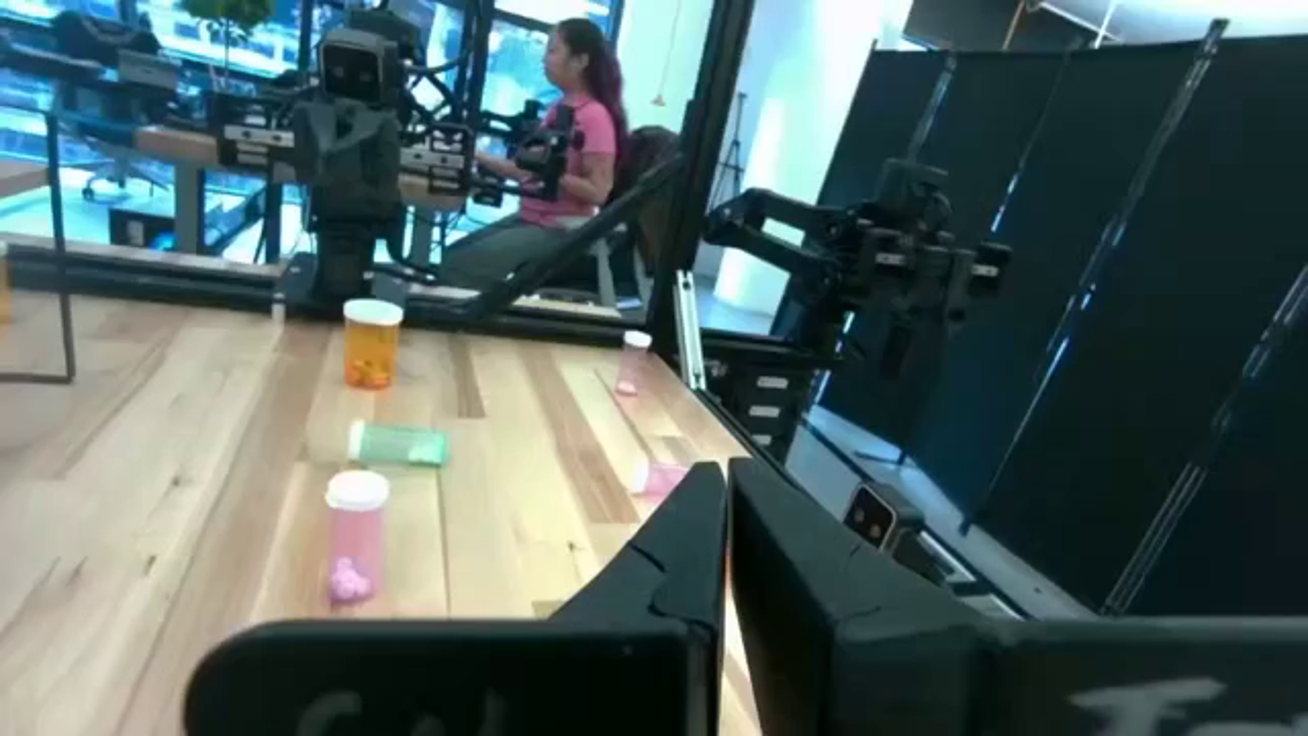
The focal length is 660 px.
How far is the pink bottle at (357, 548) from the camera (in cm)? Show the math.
Real size ≈ 6.5 cm
Endpoints: (357, 471), (357, 600)
Apparent size = 600 − 471 = 129 px
Distance from the camera = focal length × real size ÷ apparent size = 660 × 6.5 ÷ 129 = 33.3 cm
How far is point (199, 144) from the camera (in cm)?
165.2
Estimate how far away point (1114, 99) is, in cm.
219.4
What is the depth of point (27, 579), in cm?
29.6
